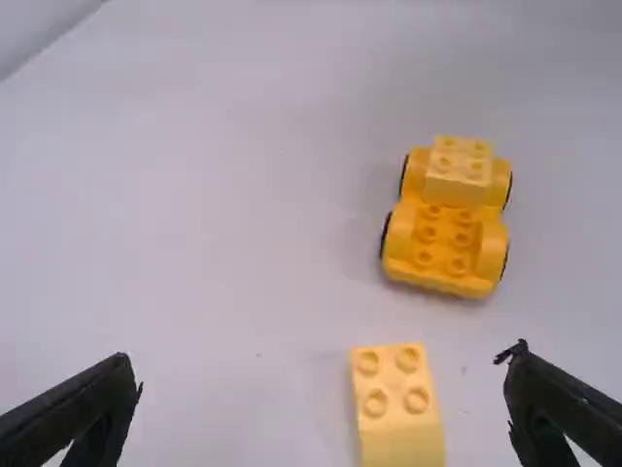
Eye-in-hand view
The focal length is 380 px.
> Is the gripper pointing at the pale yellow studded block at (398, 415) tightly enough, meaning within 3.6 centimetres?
nope
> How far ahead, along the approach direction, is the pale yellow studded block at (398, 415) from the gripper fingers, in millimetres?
approx. 26 millimetres
